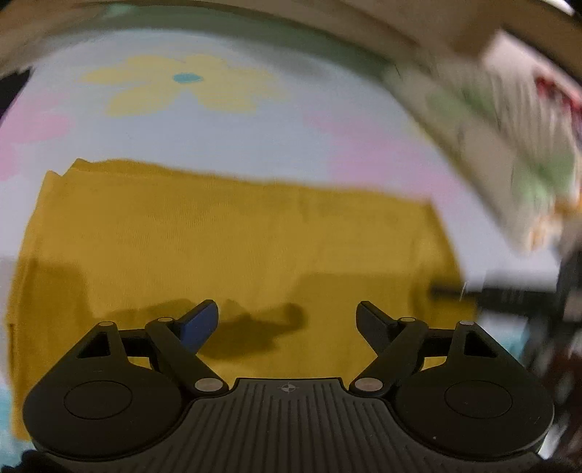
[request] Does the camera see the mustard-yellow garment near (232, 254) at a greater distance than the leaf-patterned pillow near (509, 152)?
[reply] nope
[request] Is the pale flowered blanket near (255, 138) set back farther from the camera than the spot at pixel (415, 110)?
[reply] nope
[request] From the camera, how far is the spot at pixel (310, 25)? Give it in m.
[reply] The depth is 0.720 m.
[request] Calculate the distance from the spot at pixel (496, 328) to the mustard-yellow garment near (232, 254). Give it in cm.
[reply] 34.1 cm or so.
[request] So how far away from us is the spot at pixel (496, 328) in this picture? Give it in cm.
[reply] About 27.5 cm.
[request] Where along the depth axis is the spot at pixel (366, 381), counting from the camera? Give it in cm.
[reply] Roughly 6.3 cm from the viewpoint.
